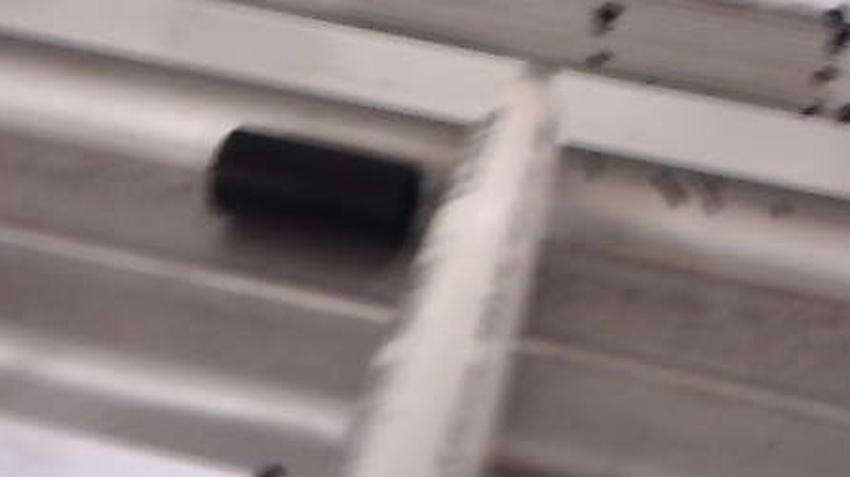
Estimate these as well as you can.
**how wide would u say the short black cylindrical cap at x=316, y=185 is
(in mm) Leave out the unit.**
16

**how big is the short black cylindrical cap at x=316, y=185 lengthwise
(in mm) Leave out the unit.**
34

